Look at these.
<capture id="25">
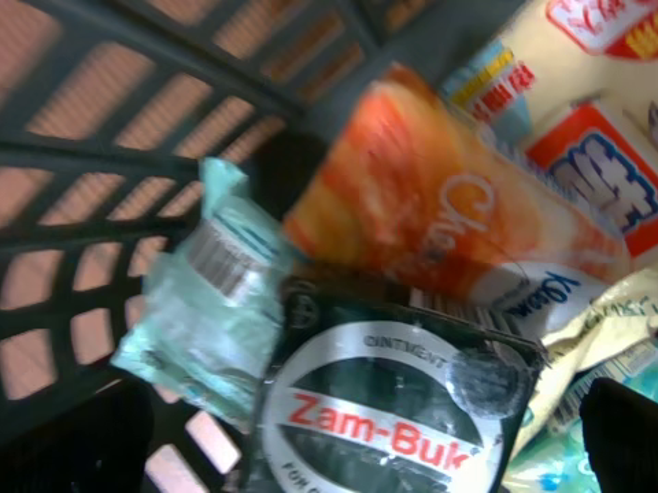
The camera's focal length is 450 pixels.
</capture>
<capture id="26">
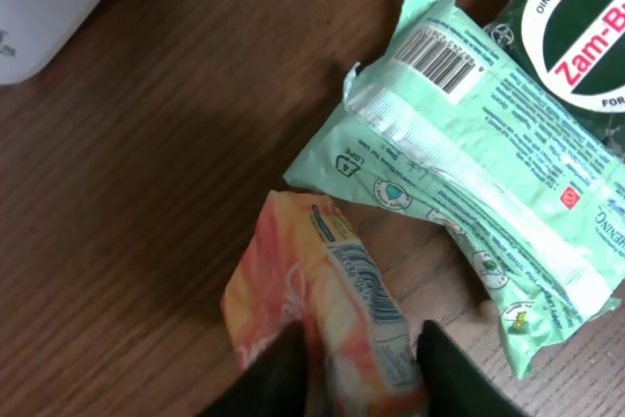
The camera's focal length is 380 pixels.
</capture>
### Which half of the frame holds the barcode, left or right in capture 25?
left

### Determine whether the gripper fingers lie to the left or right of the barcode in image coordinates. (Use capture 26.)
left

